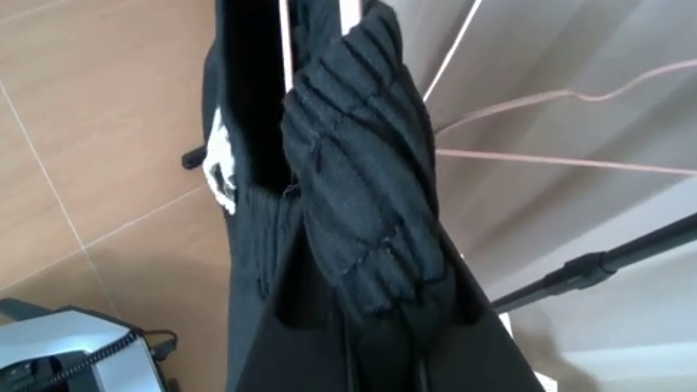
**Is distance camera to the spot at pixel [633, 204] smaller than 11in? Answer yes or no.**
no

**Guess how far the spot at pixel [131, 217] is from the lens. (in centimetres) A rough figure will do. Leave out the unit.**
125

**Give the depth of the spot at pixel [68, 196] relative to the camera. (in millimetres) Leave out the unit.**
1232

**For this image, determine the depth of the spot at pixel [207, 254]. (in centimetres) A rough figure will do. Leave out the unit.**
125

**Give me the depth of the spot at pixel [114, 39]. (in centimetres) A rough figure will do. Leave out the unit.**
147

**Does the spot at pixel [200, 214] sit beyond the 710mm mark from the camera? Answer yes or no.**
yes

